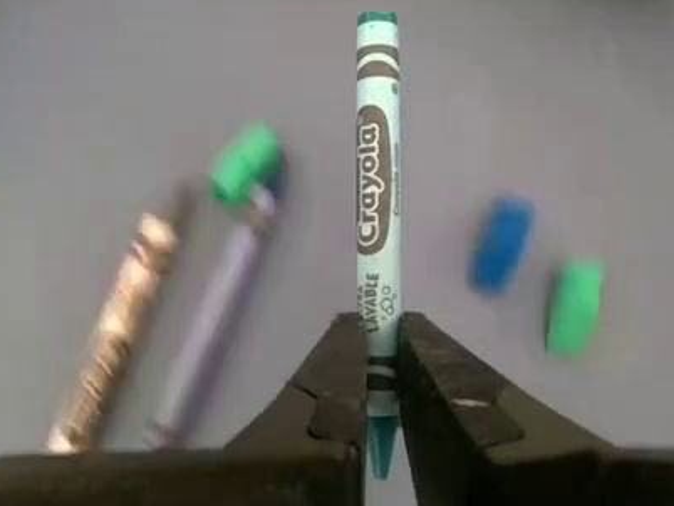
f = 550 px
direction to move the teal crayon at column 374, row 193 to reach the grey-brown crayon at column 116, row 342, left or right: left
Sliding the teal crayon at column 374, row 193 over to the grey-brown crayon at column 116, row 342 would move it in the image in this vertical direction: down.
